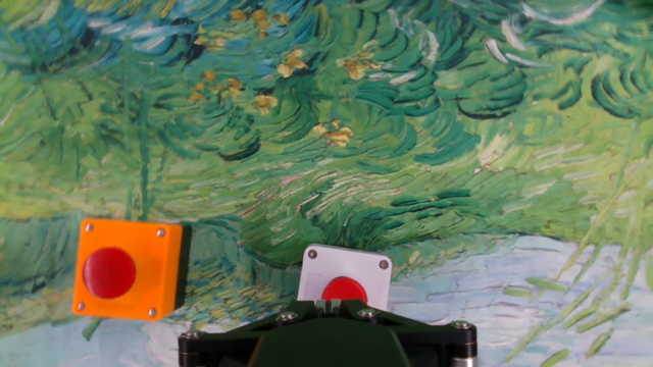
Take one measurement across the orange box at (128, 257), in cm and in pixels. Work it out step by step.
Actual size ≈ 7.7 cm
Edge pixels: (124, 317), (131, 221)
Apparent size = √((131 - 124)² + (317 - 221)²) = 96 px
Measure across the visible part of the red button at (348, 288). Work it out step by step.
Actual size ≈ 3.0 cm
Edge pixels: (324, 287), (365, 290)
Apparent size = √((365 - 324)² + (290 - 287)²) = 41 px
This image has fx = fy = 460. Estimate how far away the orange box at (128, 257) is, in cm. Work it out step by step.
Depth = focal length · actual size / apparent size = 460 · 7.7 / 96 = 36.9 cm
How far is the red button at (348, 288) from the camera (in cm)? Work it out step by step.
Depth = focal length · actual size / apparent size = 460 · 3.0 / 41 = 33.7 cm
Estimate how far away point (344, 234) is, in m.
0.439
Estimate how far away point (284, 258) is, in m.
0.438
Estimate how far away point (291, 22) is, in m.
0.451
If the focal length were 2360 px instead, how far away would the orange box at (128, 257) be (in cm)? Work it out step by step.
Depth = focal length · actual size / apparent size = 2360 · 7.7 / 96 = 189.3 cm
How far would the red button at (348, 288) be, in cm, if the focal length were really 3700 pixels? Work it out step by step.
Depth = focal length · actual size / apparent size = 3700 · 3.0 / 41 = 270.7 cm
